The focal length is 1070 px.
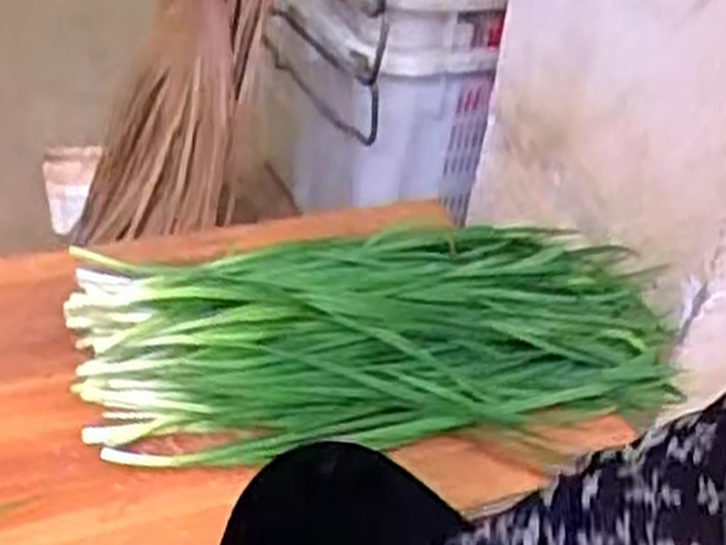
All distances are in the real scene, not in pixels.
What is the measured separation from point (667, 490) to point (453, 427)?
1.486ft

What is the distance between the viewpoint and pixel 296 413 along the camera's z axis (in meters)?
0.748

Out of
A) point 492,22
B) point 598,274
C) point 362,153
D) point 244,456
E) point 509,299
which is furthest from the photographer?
point 362,153

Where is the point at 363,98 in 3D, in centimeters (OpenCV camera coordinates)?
(0.1, -18.1, 113.3)

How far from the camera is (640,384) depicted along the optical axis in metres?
0.833

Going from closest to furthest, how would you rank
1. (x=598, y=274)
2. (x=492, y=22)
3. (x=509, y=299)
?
(x=509, y=299)
(x=598, y=274)
(x=492, y=22)

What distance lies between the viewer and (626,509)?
328 millimetres

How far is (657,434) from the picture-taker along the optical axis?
0.351m

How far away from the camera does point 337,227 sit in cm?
94.7

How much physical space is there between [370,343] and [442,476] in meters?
0.109

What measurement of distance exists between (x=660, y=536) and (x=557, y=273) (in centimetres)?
57.7

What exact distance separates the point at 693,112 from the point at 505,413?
332mm

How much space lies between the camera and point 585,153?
102.5 cm

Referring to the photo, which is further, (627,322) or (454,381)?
(627,322)

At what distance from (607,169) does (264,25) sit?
43.0 centimetres

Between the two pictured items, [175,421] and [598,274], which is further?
[598,274]

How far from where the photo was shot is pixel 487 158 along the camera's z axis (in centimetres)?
113.6

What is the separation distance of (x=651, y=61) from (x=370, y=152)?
0.370 m

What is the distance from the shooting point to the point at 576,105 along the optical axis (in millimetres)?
1011

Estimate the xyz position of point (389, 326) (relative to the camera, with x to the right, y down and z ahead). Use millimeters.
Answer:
(20, 40, 781)

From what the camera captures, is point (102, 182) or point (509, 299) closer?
point (509, 299)

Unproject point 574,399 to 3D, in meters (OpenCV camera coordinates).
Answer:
(0.160, 0.096, 0.807)

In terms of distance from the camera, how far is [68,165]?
1333mm
